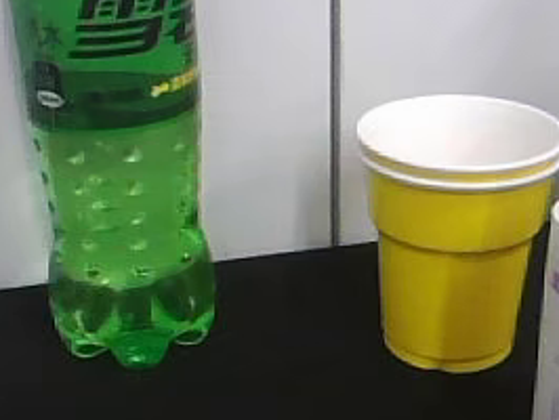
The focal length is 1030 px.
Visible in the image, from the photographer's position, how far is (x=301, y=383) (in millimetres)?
357

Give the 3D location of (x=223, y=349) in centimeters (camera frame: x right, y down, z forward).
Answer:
(-2.1, 5.2, 37.8)

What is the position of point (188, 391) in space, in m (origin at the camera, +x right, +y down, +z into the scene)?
(-0.032, 0.063, 0.355)

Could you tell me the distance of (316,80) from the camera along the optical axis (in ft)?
1.383

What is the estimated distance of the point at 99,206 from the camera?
1.146ft

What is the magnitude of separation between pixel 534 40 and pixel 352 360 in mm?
164

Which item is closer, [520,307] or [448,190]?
[448,190]

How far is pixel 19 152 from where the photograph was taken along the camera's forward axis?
40.3 cm

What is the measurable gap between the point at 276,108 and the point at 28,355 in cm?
13.9

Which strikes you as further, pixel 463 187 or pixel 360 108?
pixel 360 108

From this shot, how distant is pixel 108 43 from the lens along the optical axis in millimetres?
321

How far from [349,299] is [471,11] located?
5.02 inches

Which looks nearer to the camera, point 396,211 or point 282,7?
point 396,211

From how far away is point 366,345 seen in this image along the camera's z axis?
0.379 metres

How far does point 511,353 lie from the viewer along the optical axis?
0.372 metres

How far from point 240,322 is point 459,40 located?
0.486 ft

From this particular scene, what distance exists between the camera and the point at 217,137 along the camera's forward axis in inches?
16.55

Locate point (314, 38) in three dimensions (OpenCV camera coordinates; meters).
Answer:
(0.014, -0.068, 0.414)

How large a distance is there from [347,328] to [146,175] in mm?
101

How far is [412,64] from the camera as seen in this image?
0.429m

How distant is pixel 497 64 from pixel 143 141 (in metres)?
0.174
